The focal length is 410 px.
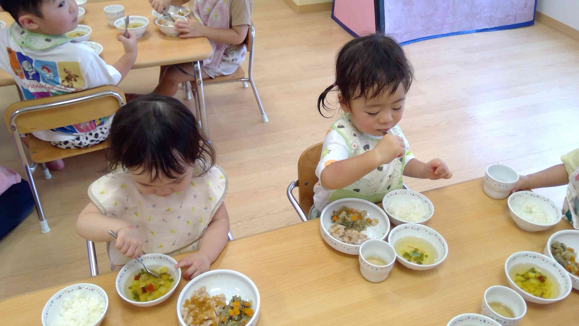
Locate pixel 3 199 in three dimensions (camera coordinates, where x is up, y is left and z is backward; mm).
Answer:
(-176, 1379, -1986)

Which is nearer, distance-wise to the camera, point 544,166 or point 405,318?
point 405,318

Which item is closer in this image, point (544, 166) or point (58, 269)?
point (58, 269)

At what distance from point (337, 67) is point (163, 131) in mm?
523

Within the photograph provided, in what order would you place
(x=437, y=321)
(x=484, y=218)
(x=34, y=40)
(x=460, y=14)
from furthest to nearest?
1. (x=460, y=14)
2. (x=34, y=40)
3. (x=484, y=218)
4. (x=437, y=321)

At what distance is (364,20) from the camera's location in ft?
12.3

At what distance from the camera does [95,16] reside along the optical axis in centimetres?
222

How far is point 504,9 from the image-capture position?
13.5ft

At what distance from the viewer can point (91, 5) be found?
7.63ft

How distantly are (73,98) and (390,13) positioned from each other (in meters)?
2.87

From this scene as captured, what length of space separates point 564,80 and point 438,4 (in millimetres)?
1255

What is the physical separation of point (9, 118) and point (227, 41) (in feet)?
3.76

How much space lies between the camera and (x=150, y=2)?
2284 millimetres

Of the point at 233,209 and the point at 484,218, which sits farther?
the point at 233,209

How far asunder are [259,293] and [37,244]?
1516 mm

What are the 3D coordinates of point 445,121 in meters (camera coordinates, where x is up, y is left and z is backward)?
(0.29, -1.08, -2.86)

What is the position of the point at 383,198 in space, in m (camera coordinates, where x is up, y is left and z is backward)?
(-0.10, -0.26, -1.17)

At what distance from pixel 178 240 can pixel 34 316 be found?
42 centimetres

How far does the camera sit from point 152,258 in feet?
3.10

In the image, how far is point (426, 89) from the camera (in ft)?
10.5

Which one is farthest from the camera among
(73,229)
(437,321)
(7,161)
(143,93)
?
(143,93)

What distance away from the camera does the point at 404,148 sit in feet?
3.43

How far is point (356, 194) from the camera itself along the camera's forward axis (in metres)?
1.30
